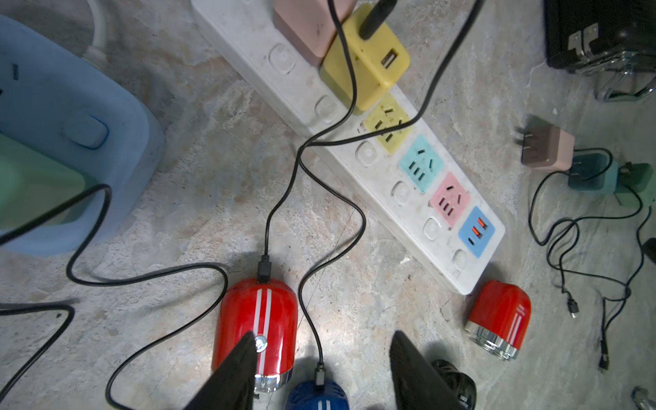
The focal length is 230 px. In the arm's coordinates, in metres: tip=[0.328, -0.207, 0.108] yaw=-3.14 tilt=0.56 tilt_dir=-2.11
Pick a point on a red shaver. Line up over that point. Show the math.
Red shaver: pixel (258, 312)
Where the gripper would land: (287, 274)
Error right in the picture ≈ -0.024 m
Error up in the picture ≈ -0.013 m
Picture right, in the arm's axes = (cos(yaw), sin(yaw)) = (cos(-3.14), sin(-3.14)) = (-1.000, -0.002)
Picture up, in the arm's axes = (-sin(yaw), cos(yaw)) = (0.002, -1.000)
Move = error right × picture right + error up × picture up = -0.024 × (-1.000, -0.002) + (-0.013) × (0.002, -1.000) = (0.024, 0.013) m
Target = tip + move = (0.328, -0.207) + (0.024, 0.013) = (0.352, -0.194) m
Length of the move = √(0.024² + 0.013²) = 0.027 m
Already lined up (within 0.02 m)? 0.027 ≥ 0.02, so no
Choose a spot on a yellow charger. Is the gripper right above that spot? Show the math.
Yellow charger: pixel (365, 60)
Where the gripper would land: (287, 274)
Error right in the picture ≈ 0.030 m
Error up in the picture ≈ 0.126 m
Picture right, in the arm's axes = (cos(yaw), sin(yaw)) = (cos(-3.14), sin(-3.14)) = (-1.000, -0.002)
Picture up, in the arm's axes = (-sin(yaw), cos(yaw)) = (0.002, -1.000)
Move = error right × picture right + error up × picture up = 0.030 × (-1.000, -0.002) + 0.126 × (0.002, -1.000) = (-0.030, -0.126) m
Target = tip + move = (0.328, -0.207) + (-0.030, -0.126) = (0.298, -0.333) m
Length of the move = √((-0.030)² + (-0.126)²) = 0.130 m
Lined up (within 0.02 m)? 0.130 ≥ 0.02, so no
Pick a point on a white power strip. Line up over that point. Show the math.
White power strip: pixel (283, 81)
Where the gripper would land: (287, 274)
Error right in the picture ≈ -0.008 m
Error up in the picture ≈ 0.131 m
Picture right, in the arm's axes = (cos(yaw), sin(yaw)) = (cos(-3.14), sin(-3.14)) = (-1.000, -0.002)
Picture up, in the arm's axes = (-sin(yaw), cos(yaw)) = (0.002, -1.000)
Move = error right × picture right + error up × picture up = -0.008 × (-1.000, -0.002) + 0.131 × (0.002, -1.000) = (0.008, -0.131) m
Target = tip + move = (0.328, -0.207) + (0.008, -0.131) = (0.336, -0.338) m
Length of the move = √(0.008² + (-0.131)²) = 0.131 m
Already lined up (within 0.02 m)? 0.131 ≥ 0.02, so no
